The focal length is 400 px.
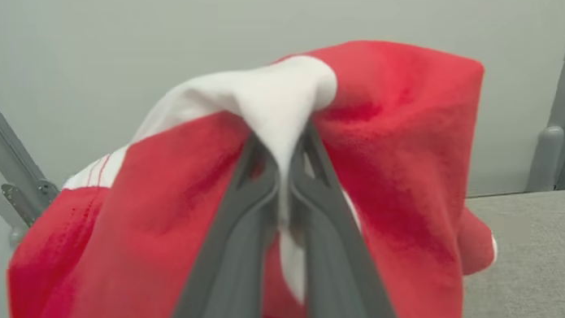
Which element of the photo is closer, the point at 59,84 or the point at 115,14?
the point at 115,14

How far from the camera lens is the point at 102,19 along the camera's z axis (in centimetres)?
58.1

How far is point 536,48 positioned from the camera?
0.592 metres

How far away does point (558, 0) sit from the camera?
0.543m

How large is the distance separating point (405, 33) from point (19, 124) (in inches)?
27.85

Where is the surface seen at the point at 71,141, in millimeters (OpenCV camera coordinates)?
(-406, -34, 750)

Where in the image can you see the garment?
(401,152)

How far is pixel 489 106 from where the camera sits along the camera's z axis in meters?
0.663

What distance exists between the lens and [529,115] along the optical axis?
674 mm

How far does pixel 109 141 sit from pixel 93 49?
19.6cm

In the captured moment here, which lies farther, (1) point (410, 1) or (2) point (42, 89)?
(2) point (42, 89)

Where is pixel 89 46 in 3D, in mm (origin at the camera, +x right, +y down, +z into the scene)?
(-311, -180, 614)

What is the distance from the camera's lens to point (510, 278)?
0.370 m

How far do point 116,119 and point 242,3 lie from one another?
32.6 centimetres

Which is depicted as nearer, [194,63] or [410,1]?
[410,1]

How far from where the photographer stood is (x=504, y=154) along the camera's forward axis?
73.4 centimetres

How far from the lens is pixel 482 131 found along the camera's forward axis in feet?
2.286

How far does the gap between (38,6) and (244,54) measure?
325 millimetres
